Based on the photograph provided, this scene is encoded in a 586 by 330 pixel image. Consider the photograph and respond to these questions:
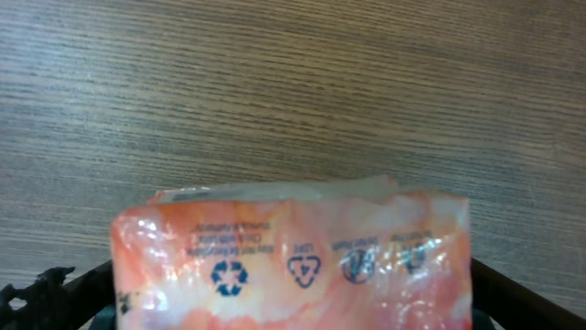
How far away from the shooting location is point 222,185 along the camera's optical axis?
149mm

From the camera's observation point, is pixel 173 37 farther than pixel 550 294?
No

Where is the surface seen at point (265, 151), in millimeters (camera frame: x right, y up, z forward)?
(-14, 7, 151)

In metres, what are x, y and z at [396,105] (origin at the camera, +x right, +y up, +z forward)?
(0.054, 0.032, 0.157)

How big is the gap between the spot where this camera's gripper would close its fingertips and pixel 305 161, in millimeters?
68

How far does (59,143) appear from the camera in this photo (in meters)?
0.142

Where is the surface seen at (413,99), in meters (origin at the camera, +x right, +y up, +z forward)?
(0.063, 0.035, 0.157)

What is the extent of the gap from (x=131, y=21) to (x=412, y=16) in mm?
143

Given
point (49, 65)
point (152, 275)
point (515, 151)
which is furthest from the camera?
point (515, 151)

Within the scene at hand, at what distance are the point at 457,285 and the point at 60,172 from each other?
17.0 centimetres

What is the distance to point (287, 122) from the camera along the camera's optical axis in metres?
0.152

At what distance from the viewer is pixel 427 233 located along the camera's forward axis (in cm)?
6.8

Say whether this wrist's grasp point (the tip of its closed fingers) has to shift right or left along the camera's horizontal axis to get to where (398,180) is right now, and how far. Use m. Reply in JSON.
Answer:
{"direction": "right", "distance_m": 0.057}

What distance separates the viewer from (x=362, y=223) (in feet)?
0.221

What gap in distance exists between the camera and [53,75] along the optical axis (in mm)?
142

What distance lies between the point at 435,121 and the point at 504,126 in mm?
40

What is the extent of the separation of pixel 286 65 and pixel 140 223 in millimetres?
111

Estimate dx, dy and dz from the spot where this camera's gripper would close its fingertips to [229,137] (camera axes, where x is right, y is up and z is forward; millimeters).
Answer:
(-31, 48, 54)

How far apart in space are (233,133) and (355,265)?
10.2cm

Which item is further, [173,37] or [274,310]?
[173,37]

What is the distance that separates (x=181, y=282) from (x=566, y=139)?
0.682 ft

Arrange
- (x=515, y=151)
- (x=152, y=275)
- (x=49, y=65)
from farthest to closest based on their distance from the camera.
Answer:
(x=515, y=151) > (x=49, y=65) > (x=152, y=275)

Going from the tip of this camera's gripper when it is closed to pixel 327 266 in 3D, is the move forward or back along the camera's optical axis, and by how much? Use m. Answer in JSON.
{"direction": "back", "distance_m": 0.029}

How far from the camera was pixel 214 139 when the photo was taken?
0.149 m

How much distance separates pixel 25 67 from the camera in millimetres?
140

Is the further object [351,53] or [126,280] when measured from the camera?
[351,53]

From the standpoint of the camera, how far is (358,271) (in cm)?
6.6
